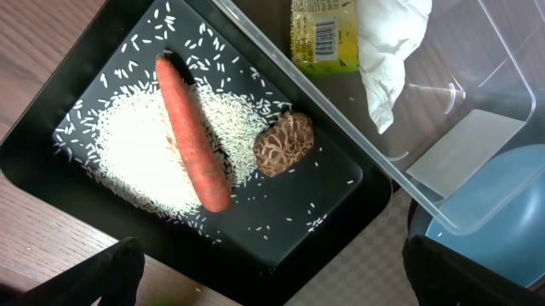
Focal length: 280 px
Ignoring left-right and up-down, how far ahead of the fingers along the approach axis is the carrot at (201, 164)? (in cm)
12.9 cm.
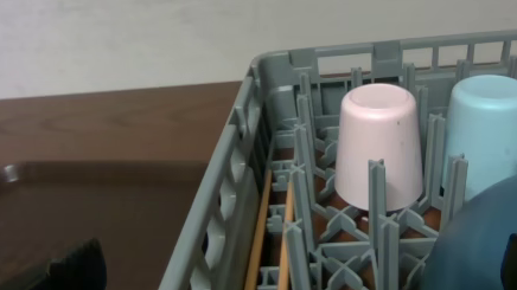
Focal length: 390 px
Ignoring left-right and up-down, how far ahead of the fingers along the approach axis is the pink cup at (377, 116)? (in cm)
18.5 cm.
